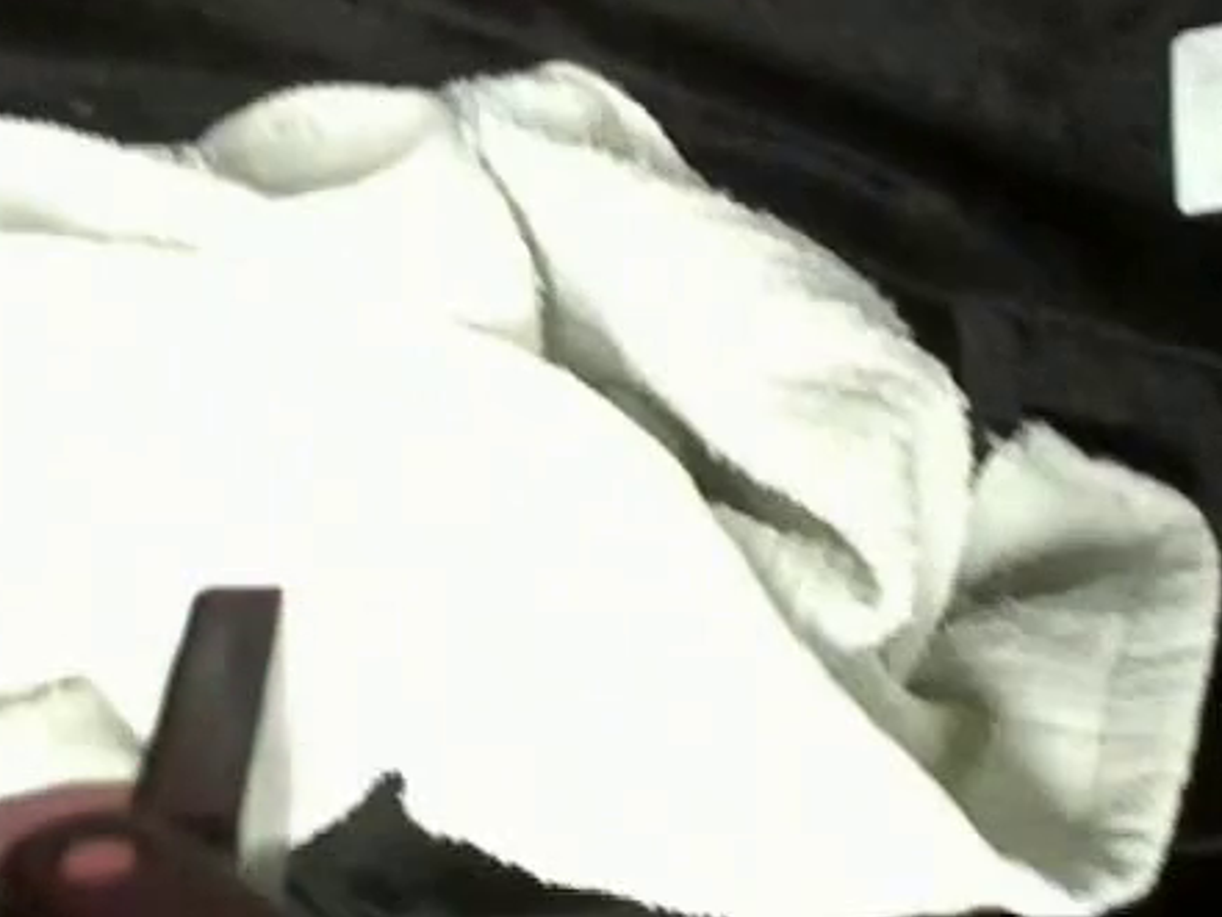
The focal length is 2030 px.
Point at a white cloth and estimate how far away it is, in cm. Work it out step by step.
Location: (394, 480)
Endpoints: (461, 81), (461, 843)
Apparent size = 843 - 81 = 762 px
Physical size ~ 13.1 cm
Distance = focal length * physical size / apparent size = 2030 * 13.1 / 762 = 34.9 cm
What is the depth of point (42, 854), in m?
0.114
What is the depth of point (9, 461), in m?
0.362
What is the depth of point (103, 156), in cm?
33.2
